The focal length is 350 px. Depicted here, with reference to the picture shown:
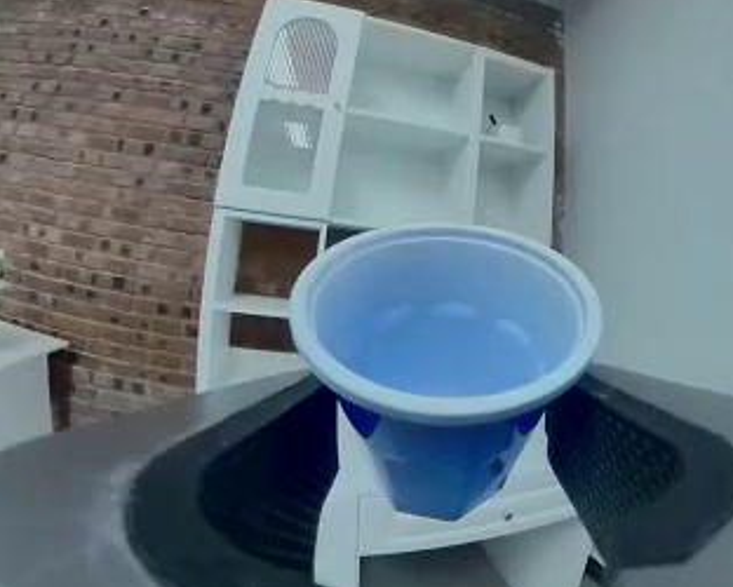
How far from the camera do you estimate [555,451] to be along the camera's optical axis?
108 millimetres

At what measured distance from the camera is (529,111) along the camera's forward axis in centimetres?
109.4

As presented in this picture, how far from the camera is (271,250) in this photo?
49.21 inches

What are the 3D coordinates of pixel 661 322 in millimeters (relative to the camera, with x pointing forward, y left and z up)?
(948, -958, -154)

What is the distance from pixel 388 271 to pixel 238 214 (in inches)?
35.20

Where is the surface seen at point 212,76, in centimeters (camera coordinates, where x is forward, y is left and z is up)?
(113.3, 60.6, 75.5)

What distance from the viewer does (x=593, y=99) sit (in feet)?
3.848

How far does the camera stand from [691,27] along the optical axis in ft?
2.115

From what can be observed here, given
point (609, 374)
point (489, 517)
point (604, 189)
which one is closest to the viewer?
point (609, 374)

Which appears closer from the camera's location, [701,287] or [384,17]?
[701,287]

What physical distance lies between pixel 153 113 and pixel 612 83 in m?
1.822

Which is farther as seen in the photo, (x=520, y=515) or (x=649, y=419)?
(x=520, y=515)

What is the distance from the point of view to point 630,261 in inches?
41.82

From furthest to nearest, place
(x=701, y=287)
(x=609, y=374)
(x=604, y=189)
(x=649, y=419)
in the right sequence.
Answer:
1. (x=604, y=189)
2. (x=701, y=287)
3. (x=609, y=374)
4. (x=649, y=419)

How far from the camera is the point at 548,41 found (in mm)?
1288

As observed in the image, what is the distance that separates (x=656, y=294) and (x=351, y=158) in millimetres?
1162

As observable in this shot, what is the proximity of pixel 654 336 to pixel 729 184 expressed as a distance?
1.857 ft

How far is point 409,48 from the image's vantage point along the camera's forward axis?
0.987 m

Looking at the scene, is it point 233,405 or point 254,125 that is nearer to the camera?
point 233,405

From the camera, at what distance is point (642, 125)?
3.095 feet

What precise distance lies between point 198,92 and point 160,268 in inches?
25.01

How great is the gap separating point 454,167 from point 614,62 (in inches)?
35.46

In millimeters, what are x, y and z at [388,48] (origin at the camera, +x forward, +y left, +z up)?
(1009, -44, 819)
